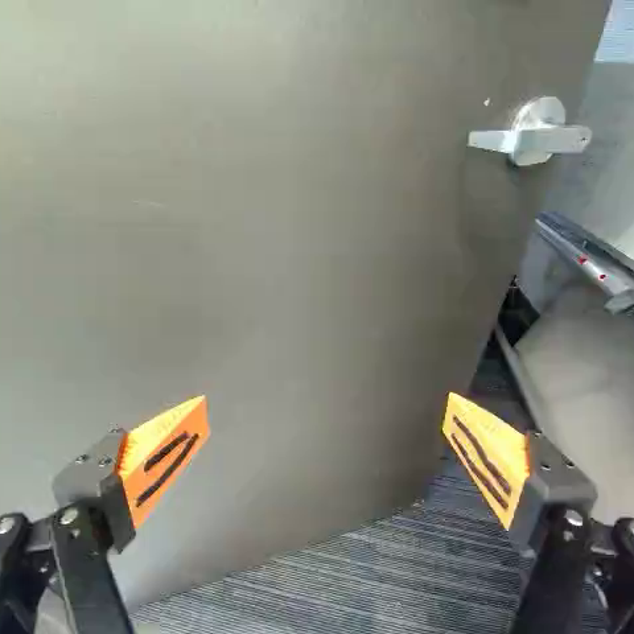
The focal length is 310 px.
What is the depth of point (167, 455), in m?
0.146
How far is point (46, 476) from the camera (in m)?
0.463
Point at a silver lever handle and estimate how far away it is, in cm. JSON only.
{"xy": [538, 135], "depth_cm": 37.6}
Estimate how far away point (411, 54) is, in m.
0.331
